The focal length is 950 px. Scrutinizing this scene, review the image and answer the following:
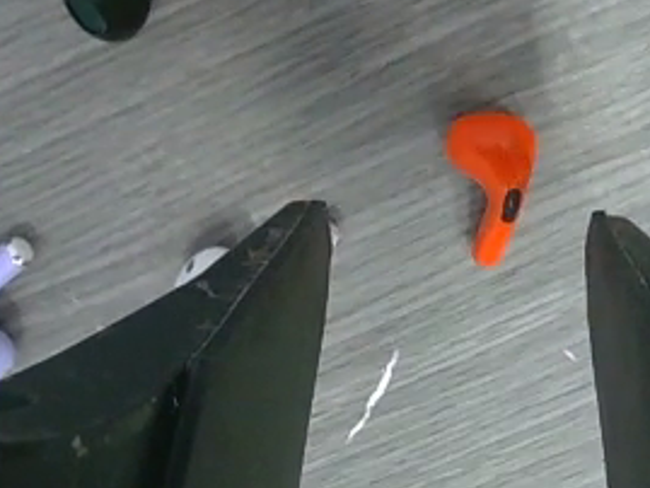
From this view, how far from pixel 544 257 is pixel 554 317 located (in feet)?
0.048

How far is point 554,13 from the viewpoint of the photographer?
16.0cm

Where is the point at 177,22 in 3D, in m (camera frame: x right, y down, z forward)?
(-0.025, -0.038, 0.166)

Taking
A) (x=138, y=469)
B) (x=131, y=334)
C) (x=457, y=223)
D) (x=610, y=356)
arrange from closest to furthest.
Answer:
(x=138, y=469)
(x=131, y=334)
(x=610, y=356)
(x=457, y=223)

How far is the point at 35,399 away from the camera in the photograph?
77 mm

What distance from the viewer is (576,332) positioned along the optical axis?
0.195 metres

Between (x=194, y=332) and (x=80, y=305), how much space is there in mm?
105

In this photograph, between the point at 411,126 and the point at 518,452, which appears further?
the point at 518,452

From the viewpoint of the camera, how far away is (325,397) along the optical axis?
205 mm

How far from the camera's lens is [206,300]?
10.5 centimetres

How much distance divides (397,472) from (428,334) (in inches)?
1.44

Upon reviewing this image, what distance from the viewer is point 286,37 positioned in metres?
0.166

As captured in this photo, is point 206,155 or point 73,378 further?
point 206,155

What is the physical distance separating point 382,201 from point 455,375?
1.73 inches

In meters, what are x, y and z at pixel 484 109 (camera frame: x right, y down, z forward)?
(0.029, -0.024, 0.170)

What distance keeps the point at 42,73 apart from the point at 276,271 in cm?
7.9

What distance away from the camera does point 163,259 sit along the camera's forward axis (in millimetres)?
190

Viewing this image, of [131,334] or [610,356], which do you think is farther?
[610,356]

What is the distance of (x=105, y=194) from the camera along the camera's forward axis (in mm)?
183

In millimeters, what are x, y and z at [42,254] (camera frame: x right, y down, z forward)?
(-53, 1, 191)

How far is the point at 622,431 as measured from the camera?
114 mm

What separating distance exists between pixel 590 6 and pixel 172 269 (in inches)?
3.69

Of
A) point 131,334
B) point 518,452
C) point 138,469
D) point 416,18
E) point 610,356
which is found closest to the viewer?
point 138,469
